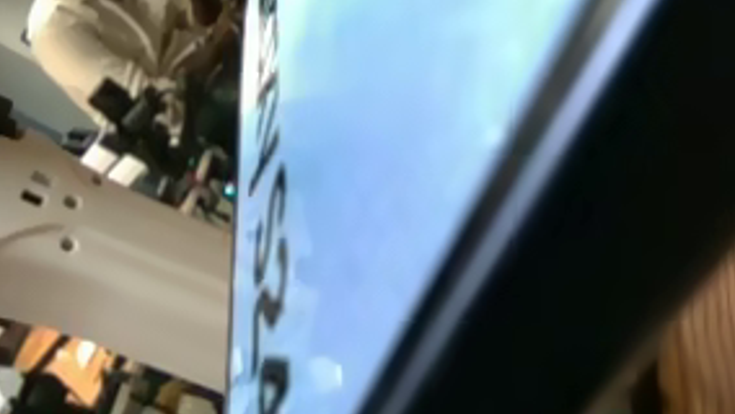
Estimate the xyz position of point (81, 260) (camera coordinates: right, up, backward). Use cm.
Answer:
(-10.9, -2.0, -32.1)

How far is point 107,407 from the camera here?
157.7 cm

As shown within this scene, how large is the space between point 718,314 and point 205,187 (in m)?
1.605

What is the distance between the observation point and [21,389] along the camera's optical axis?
156.9cm

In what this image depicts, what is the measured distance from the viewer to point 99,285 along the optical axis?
1.070 feet

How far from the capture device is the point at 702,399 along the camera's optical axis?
450 millimetres

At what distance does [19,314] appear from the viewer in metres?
0.330

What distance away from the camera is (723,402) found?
439 mm

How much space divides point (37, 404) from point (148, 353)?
1.347 metres

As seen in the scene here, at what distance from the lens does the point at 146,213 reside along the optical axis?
0.344 meters

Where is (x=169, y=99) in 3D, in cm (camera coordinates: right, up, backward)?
(-48.7, 26.5, -203.4)

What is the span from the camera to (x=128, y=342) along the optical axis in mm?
346

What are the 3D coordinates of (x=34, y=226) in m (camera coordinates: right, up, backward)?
(-0.125, -0.007, -0.312)

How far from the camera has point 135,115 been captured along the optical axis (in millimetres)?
1994
